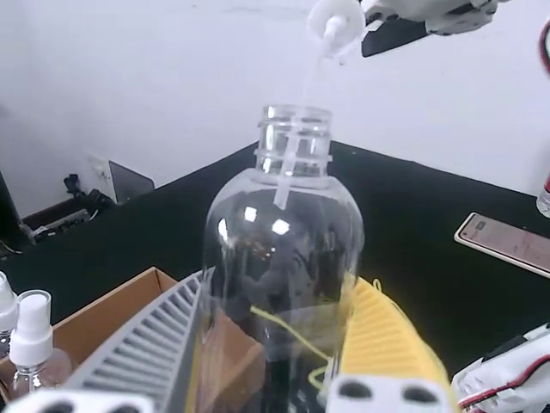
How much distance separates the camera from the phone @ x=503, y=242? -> The depth is 50.8 cm.
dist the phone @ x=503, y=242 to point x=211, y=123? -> I'd say 70.9 cm.
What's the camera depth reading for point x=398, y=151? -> Roughly 70.6 cm.
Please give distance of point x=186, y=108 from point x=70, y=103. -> Roughly 63.0 cm in a straight line.
